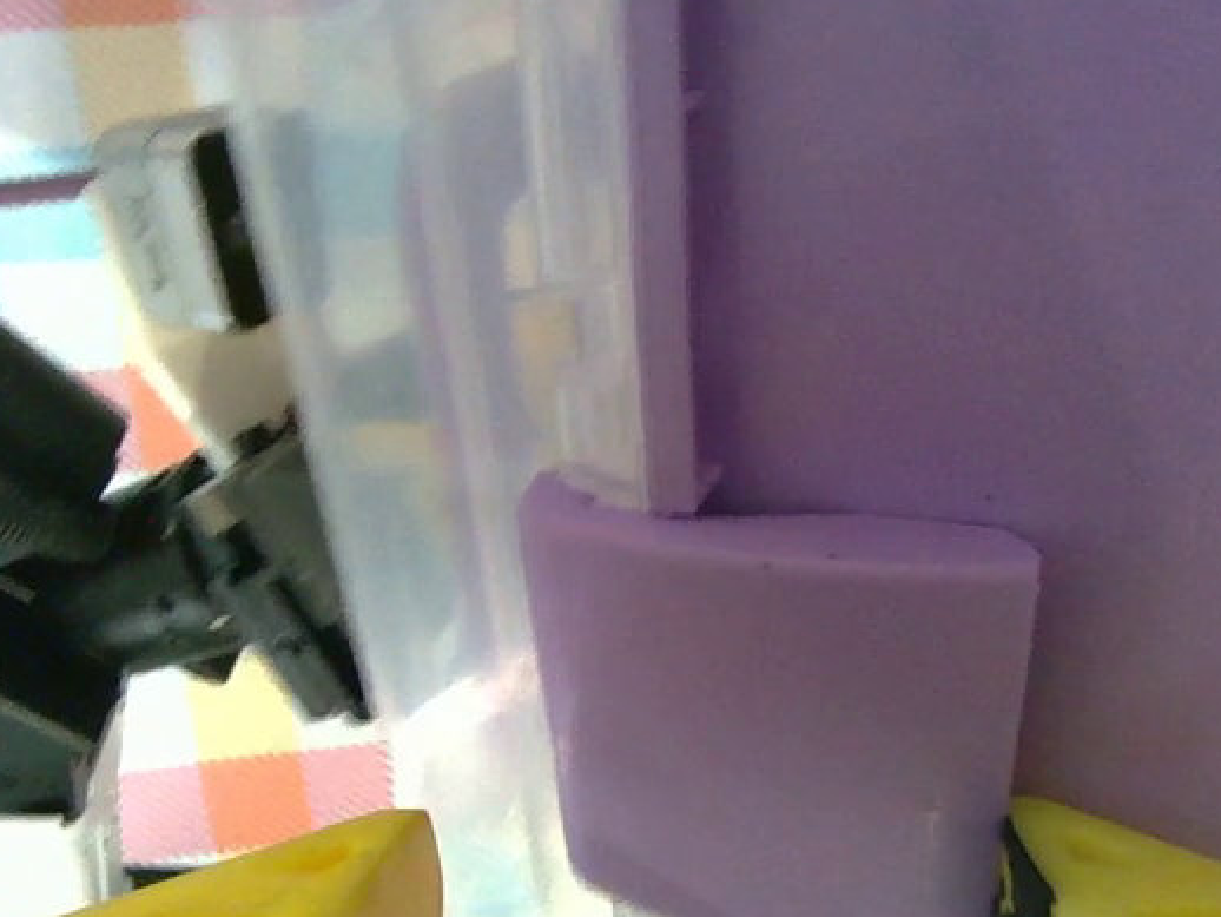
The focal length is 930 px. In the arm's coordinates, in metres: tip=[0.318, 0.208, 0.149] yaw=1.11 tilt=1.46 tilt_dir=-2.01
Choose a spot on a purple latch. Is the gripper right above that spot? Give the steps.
Purple latch: at (783, 717)
Where the gripper would land: (692, 856)
Offset right in the picture: about 0.003 m
Offset up in the picture: about 0.019 m
Picture right, in the arm's axes = (cos(yaw), sin(yaw)) = (cos(1.11), sin(1.11)) = (0.445, 0.896)
Picture up, in the arm's axes = (-sin(yaw), cos(yaw)) = (-0.896, 0.445)
Move = offset right * picture right + offset up * picture up = 0.003 * (0.445, 0.896) + 0.019 * (-0.896, 0.445) = (-0.016, 0.011) m
Goal = tip + move = (0.318, 0.208) + (-0.016, 0.011) = (0.302, 0.219) m
Length of the move = sqrt((-0.016)^2 + 0.011^2) = 0.019 m
Lined up (within 0.02 m)? 0.019 < 0.02, so yes
